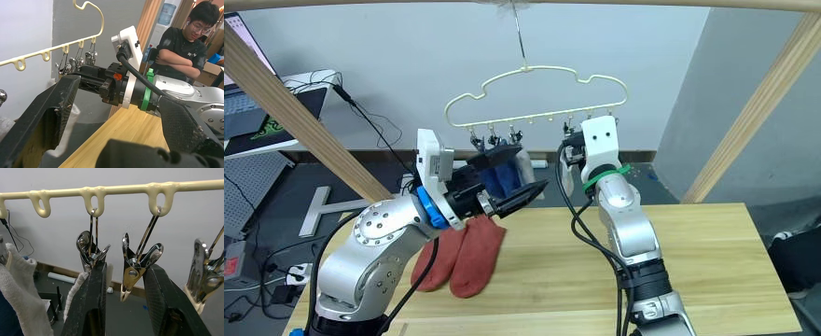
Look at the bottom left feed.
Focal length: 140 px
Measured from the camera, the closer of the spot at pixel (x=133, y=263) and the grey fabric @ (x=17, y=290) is the spot at pixel (x=133, y=263).
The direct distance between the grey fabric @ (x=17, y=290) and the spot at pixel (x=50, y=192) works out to 0.112 m.
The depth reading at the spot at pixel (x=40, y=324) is 0.187 m.
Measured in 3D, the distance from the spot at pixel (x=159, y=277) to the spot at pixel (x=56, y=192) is 0.099 m.
